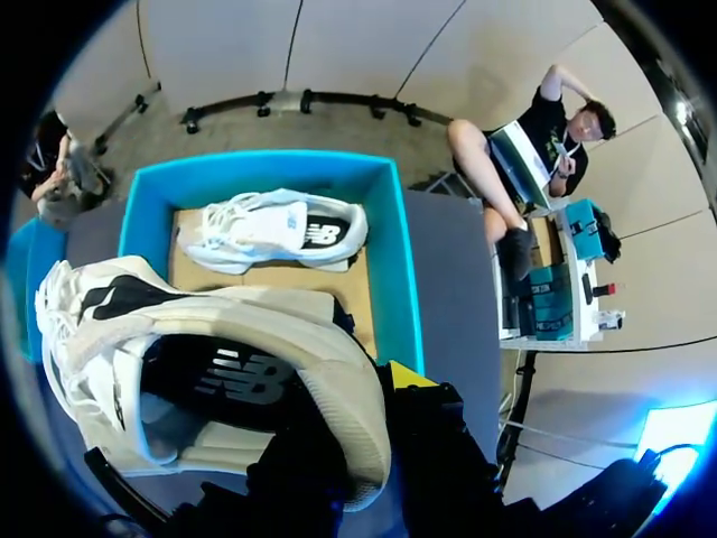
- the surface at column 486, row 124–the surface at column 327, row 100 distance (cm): 145.0
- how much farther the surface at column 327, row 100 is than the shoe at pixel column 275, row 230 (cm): 109.0
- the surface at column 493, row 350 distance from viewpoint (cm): 48.8
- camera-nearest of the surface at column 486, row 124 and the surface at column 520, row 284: surface at column 520, row 284
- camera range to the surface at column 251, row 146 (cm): 112.4
